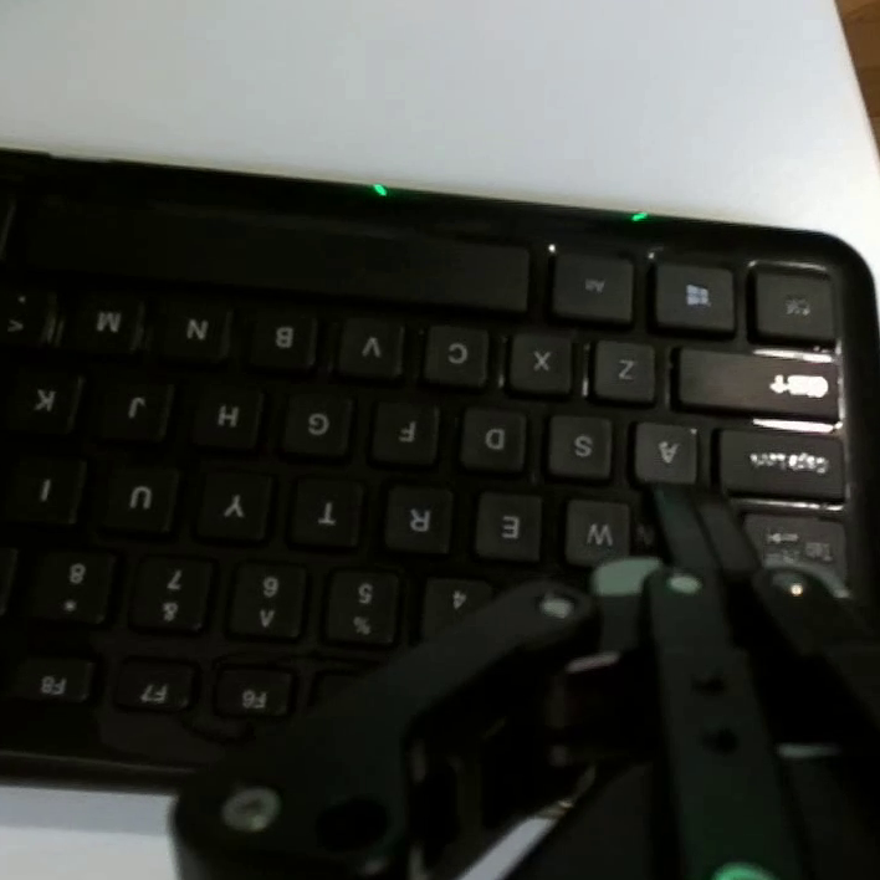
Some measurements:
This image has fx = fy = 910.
[request] Not the length, the width: how wide is the key located at (330, 513)? Use cm.
[reply] 1.4 centimetres or so.
[request] What's the camera depth reading for the key located at (330, 513)? Use cm.
[reply] I'd say 19.0 centimetres.
